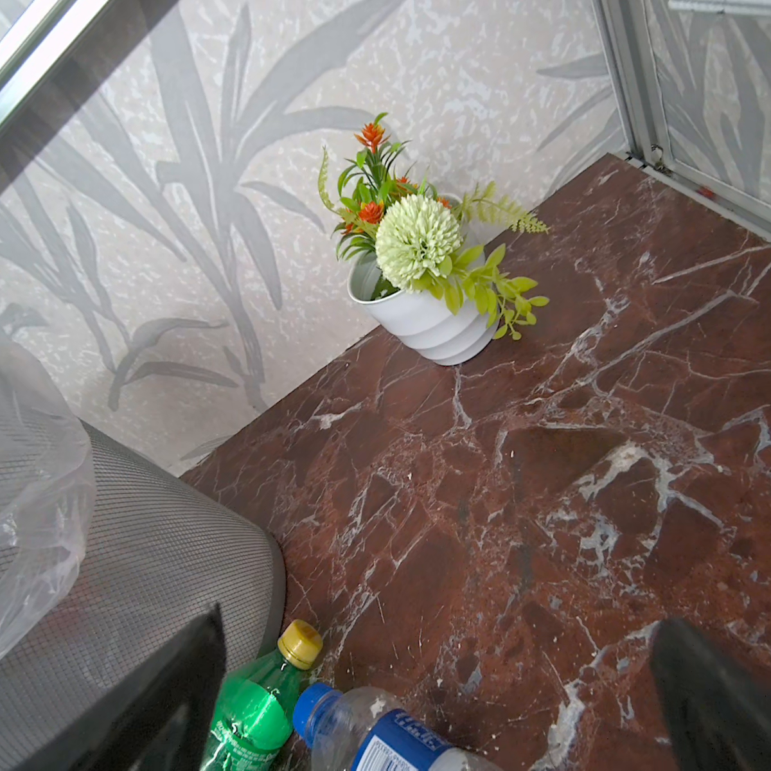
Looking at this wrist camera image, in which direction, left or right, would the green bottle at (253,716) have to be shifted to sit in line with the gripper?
right
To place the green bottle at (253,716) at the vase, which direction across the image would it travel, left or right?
right
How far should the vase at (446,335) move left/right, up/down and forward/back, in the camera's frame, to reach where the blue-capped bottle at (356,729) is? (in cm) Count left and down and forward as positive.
+5.5, +22.5, -16.1
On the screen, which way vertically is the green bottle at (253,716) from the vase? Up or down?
down
